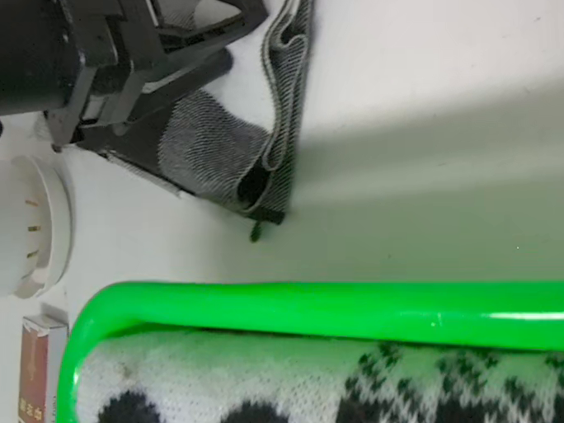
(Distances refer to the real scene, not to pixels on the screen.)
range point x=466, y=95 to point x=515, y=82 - 2.6 centimetres
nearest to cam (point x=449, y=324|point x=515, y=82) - Point x=449, y=324
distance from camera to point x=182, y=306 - 26.5 centimetres
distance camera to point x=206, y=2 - 33.8 centimetres
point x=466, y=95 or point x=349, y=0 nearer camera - Point x=466, y=95
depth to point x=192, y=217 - 41.0 centimetres
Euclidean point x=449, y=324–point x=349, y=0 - 20.2 centimetres
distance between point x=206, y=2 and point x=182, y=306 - 16.3 centimetres
